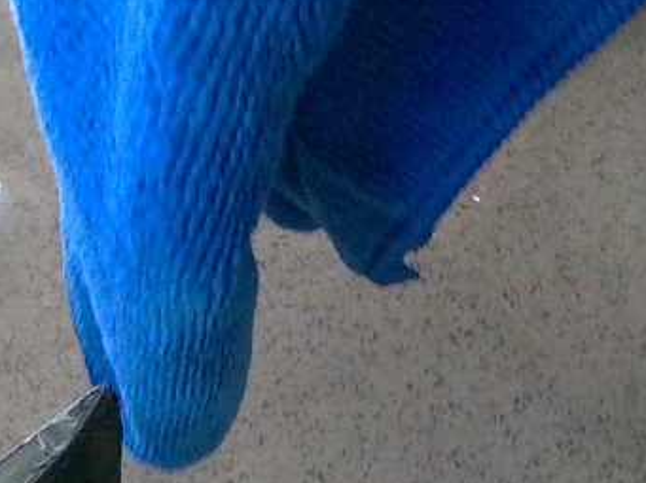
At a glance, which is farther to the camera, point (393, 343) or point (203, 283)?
point (393, 343)

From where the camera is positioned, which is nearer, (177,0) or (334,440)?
(177,0)

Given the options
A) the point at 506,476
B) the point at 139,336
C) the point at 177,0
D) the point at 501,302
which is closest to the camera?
the point at 177,0

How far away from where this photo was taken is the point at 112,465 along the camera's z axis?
10.0 centimetres

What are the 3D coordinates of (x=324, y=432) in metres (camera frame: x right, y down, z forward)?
(0.001, 0.091, 0.359)

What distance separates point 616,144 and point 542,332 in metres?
0.125

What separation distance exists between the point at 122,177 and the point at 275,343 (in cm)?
32.6

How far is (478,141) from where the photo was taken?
4.41 inches

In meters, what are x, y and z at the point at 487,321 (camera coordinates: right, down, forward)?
(0.081, 0.039, 0.365)

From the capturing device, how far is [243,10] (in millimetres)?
69

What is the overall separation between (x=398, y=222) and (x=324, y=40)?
0.176 ft

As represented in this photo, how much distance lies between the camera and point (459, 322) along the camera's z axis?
0.371 meters

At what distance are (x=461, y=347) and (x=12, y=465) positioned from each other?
0.297 meters

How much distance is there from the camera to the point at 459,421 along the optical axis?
33.8 centimetres

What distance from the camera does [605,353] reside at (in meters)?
0.334

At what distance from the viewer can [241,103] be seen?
0.074 meters

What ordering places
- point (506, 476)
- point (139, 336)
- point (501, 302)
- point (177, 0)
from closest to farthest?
1. point (177, 0)
2. point (139, 336)
3. point (506, 476)
4. point (501, 302)

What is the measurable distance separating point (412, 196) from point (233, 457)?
0.280m

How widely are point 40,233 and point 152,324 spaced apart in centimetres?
46.8

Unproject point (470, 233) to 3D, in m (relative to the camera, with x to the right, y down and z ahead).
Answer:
(0.080, -0.004, 0.403)

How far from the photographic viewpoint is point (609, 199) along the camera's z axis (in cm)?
38.6

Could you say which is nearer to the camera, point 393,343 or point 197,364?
point 197,364

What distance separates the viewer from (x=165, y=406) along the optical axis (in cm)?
10.1
